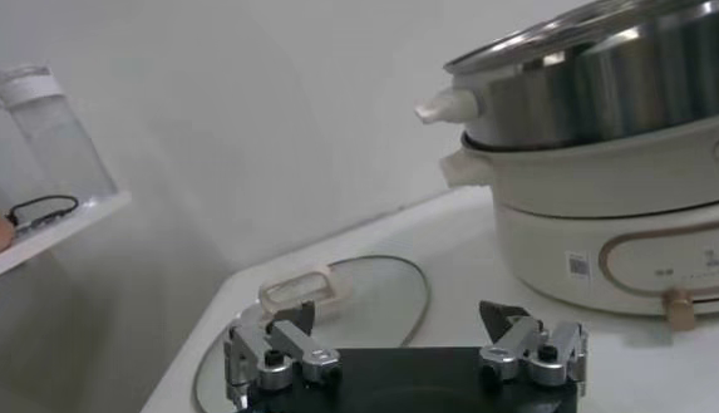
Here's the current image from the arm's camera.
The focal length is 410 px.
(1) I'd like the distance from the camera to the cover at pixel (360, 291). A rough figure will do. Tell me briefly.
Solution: The distance between the lens and the cover at pixel (360, 291) is 508 millimetres.
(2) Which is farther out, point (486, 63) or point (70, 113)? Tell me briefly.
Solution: Comparing how far point (486, 63) and point (70, 113) are from the camera, the farther is point (70, 113).
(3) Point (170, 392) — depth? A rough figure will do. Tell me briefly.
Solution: Relative to the camera, point (170, 392) sits at a depth of 463 millimetres.
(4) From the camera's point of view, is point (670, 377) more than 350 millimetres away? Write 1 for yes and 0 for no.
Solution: 0
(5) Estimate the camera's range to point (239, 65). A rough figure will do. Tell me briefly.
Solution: Point (239, 65) sits 668 millimetres from the camera.
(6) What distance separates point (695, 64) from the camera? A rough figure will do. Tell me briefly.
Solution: From the viewpoint of this photo, point (695, 64) is 215 millimetres away.
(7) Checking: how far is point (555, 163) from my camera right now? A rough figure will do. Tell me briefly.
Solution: Point (555, 163) is at a depth of 281 millimetres.
